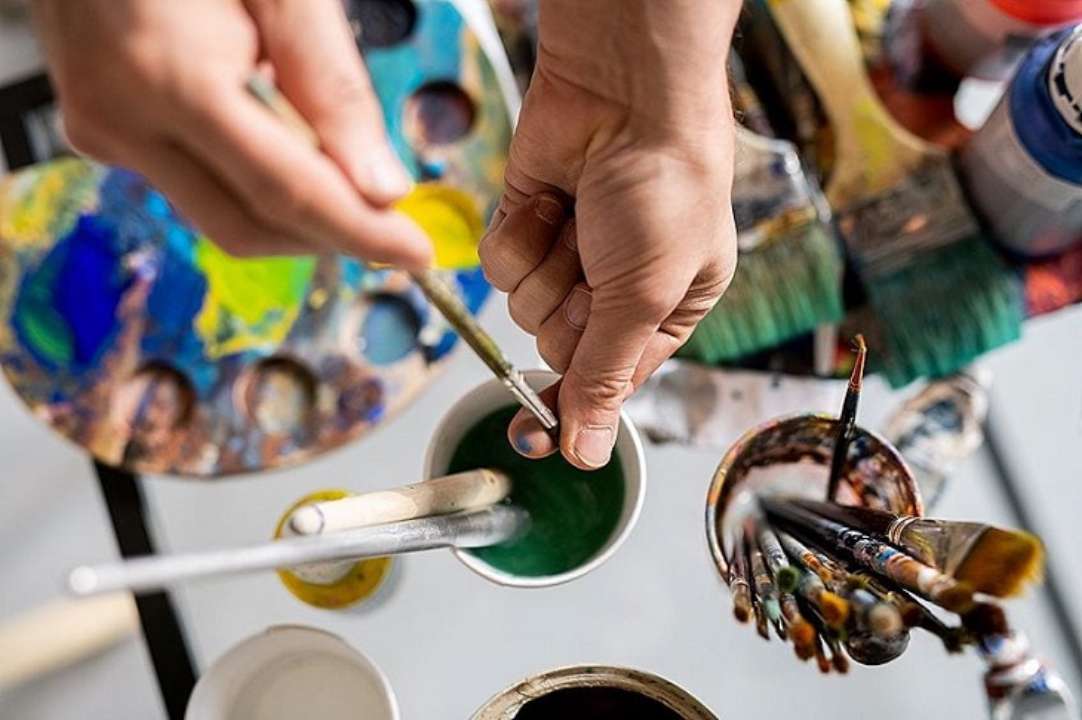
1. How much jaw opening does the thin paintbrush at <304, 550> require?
9 millimeters.
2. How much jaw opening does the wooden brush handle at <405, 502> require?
11 millimeters.
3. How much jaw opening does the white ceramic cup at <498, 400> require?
86 millimeters.
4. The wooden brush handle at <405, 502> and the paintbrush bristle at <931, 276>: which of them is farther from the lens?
The paintbrush bristle.
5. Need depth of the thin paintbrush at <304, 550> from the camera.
501 millimeters.
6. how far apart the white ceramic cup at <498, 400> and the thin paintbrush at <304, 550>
165 millimeters.
